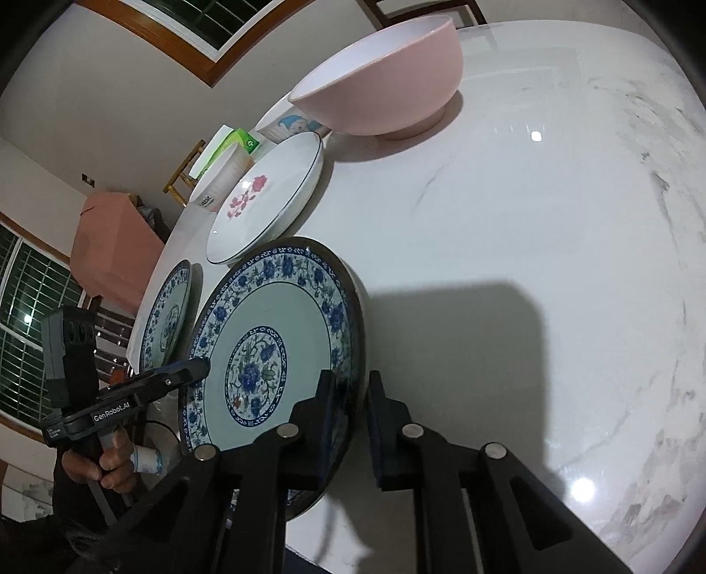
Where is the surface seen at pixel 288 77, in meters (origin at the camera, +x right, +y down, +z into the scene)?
(-0.263, -1.005, 0.857)

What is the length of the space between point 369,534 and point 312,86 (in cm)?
32.8

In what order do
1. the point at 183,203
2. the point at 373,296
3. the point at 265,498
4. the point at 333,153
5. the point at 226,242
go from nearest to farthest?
the point at 265,498, the point at 373,296, the point at 333,153, the point at 226,242, the point at 183,203

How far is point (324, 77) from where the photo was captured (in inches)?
7.56

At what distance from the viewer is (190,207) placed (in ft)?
2.098

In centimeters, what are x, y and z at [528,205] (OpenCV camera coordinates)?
(9.5, -5.3, 11.3)

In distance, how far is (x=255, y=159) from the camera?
426 millimetres

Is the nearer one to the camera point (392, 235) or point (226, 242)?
point (392, 235)

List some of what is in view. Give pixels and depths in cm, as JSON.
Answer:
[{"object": "pink bowl", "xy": [384, 79], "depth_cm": 11.6}, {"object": "blue-patterned plate", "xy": [274, 326], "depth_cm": 17.8}]

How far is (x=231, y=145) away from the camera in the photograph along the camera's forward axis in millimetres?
338

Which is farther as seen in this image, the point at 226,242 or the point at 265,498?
the point at 226,242

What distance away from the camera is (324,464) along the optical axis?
6.7 centimetres

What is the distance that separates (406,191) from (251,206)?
0.697 feet

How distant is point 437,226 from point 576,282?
0.270 ft

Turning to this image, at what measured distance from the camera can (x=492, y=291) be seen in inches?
4.38

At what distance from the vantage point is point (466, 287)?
12.0 cm

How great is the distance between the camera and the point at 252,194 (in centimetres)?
30.5

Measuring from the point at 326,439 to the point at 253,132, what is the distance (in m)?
0.759
